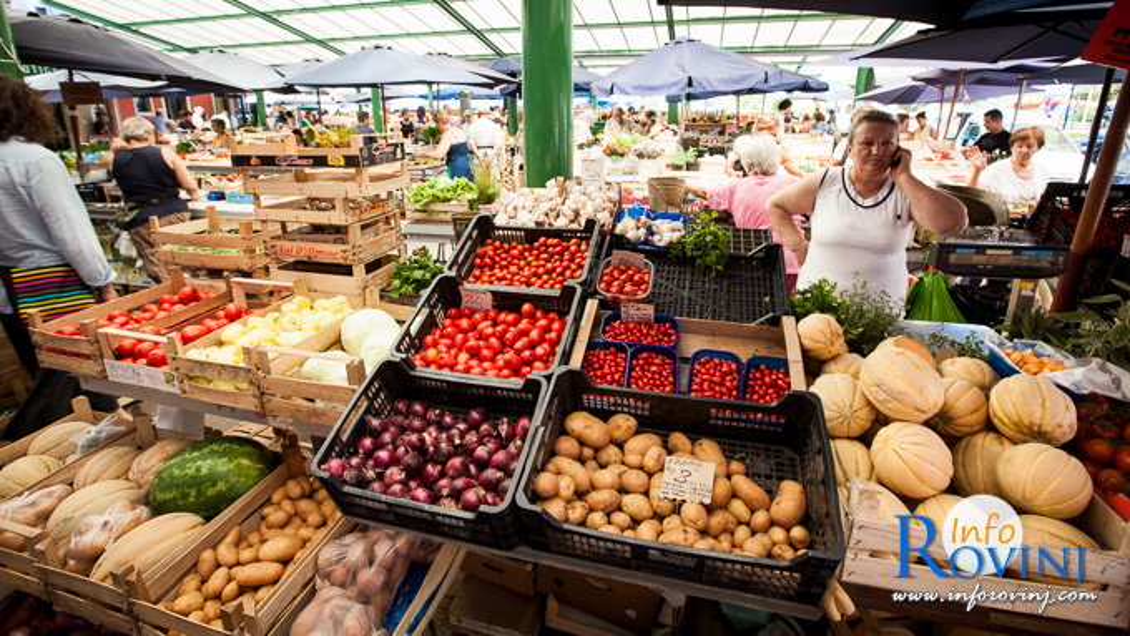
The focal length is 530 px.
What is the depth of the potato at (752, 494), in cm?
170.7
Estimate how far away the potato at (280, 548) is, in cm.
223.2
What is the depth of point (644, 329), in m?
2.486
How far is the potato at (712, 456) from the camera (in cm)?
183.4
